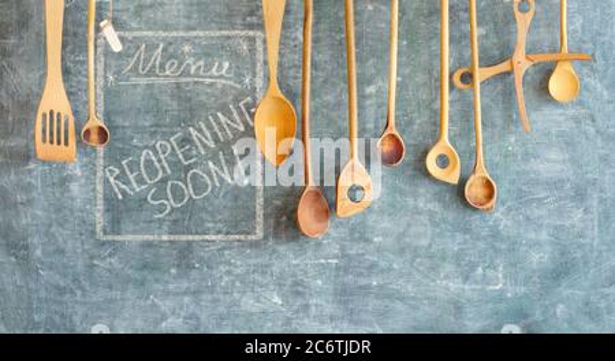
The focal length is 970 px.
Operator: real length of the spoon bowl seen at [275, 127]? Use a full sentence.
Robot: Along its longest axis, the spoon bowl seen at [275, 127] measures 0.3 ft.
Operator: Is the breadth of the spoon bowl seen at [275, 127] smaller than 0.3 ft? True or false?
Robot: true
Operator: Give me the depth of the spoon bowl seen at [275, 127]. Use a full sentence.
Robot: Seen from the camera, the spoon bowl seen at [275, 127] lies at a depth of 4.0 ft.
